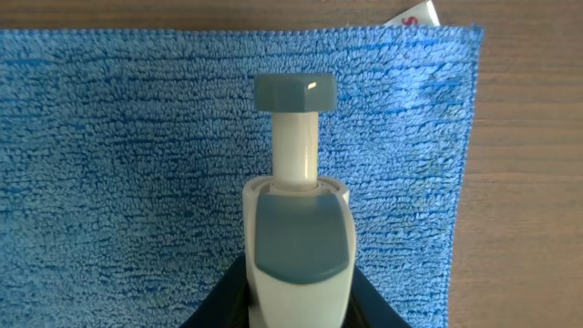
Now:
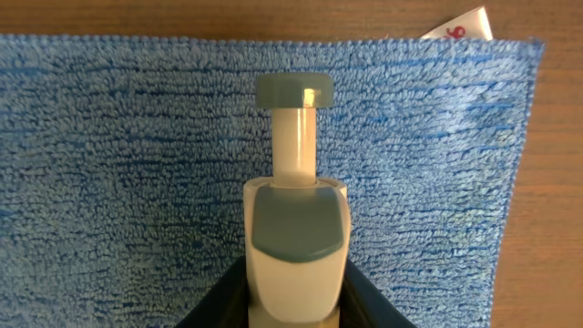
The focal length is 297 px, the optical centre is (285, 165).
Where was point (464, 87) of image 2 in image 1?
[416, 68]
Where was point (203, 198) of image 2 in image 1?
[192, 172]
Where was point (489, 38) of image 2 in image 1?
[436, 25]
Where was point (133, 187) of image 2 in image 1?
[129, 163]
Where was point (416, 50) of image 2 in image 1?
[373, 36]
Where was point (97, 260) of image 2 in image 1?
[100, 230]
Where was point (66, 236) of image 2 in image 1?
[71, 209]
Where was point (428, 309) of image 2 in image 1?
[395, 267]
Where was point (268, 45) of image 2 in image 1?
[244, 34]
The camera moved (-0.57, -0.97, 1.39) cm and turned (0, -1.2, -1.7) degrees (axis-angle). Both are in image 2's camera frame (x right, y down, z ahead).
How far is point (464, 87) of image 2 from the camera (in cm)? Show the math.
Match in image 1: (416, 68)
Lens distortion: small
Corrected for the turn = (416, 68) rotated by (0, 1.2, 1.7) degrees = (426, 71)
Parallax in x = 426 - 464 = -38 px
Pixels from centre = 426 - 285 = 141 px
Depth = (focal length * move right - pixels from centre * move ahead) / parallax = (297 * (-0.57) - 141 * 1.39) / (-38) = (-169.29 - 195.99) / (-38) = -365.28 / (-38) = 9.6 cm
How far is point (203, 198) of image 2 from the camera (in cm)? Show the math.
Match in image 1: (192, 172)
Lens distortion: small
Corrected for the turn = (192, 172) rotated by (0, 1.2, 1.7) degrees = (199, 169)
Parallax in y = 169 - 198 = -29 px
Pixels from centre = 169 - 165 = 4 px
Depth = (focal length * move down - pixels from centre * move ahead) / parallax = (297 * (-0.97) - 4 * 1.39) / (-29) = (-288.09 - 5.56) / (-29) = -293.65 / (-29) = 10.1 cm
